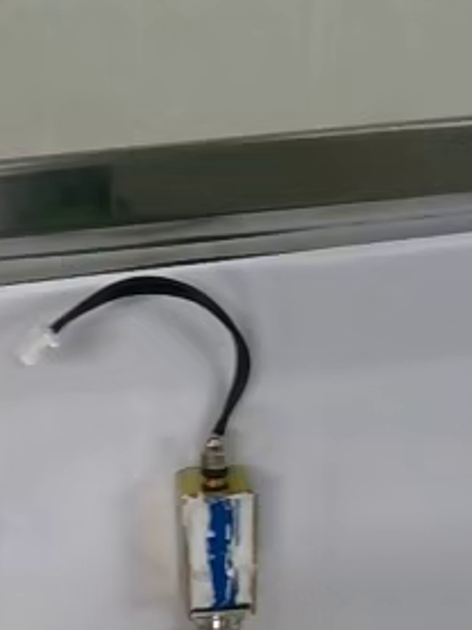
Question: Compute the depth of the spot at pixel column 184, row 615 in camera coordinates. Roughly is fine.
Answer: 20 cm.

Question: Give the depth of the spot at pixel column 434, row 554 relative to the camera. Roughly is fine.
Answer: 21 cm.

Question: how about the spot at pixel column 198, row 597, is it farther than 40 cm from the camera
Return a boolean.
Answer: False

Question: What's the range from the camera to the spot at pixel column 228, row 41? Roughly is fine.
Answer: 18 cm.

